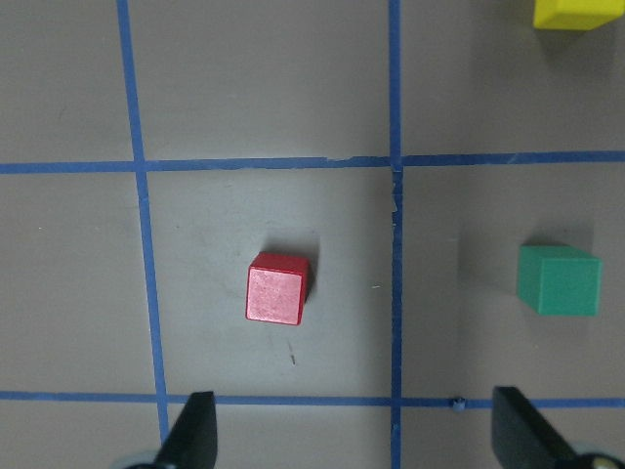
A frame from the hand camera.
L/R offset from the fingertips to the yellow block located at x=580, y=17 (inches; use signs: + is right): +7.5
end effector approach distance the green block located at x=559, y=276 (inches): 8.5
fingertip plane to the yellow block located at x=580, y=17 (inches): 8.3
